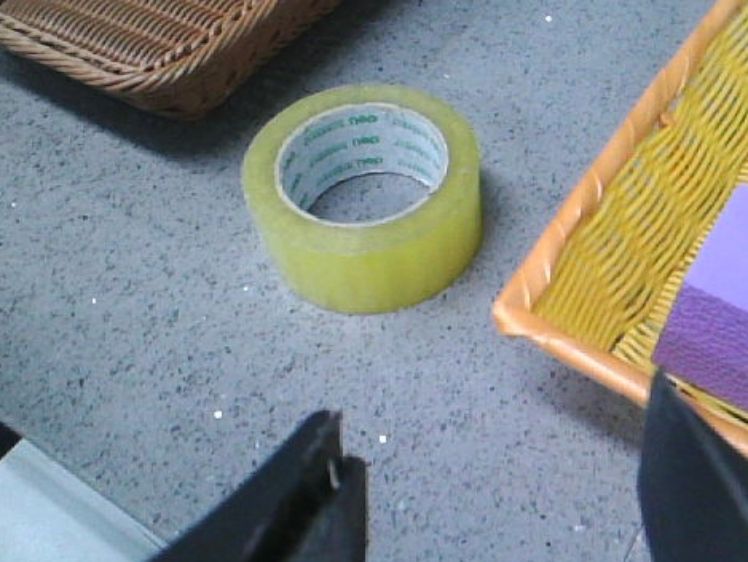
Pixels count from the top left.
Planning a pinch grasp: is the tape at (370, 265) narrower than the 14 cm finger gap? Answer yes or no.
Yes.
